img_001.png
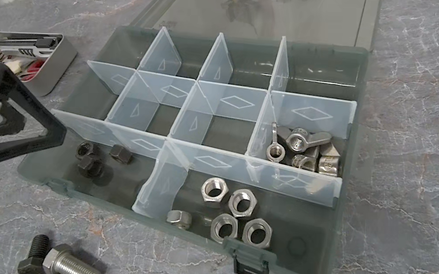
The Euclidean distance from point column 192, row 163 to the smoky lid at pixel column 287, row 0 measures 26 cm.
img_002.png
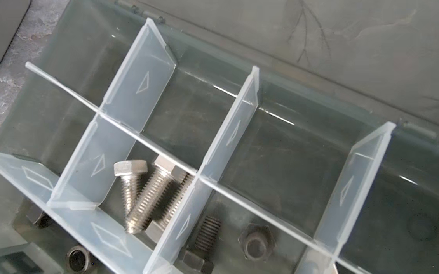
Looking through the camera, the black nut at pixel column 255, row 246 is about 17 cm away.
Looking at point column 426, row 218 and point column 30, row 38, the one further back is point column 30, row 38.
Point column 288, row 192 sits 18 cm from the camera.
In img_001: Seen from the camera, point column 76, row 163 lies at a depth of 35 cm.
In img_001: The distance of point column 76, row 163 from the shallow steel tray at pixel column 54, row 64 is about 17 cm.
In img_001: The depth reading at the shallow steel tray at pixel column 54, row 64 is 43 cm.
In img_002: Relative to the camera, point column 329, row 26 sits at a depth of 21 cm.
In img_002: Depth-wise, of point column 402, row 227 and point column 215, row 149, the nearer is point column 215, row 149.
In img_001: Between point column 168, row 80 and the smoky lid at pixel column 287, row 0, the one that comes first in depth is point column 168, row 80.
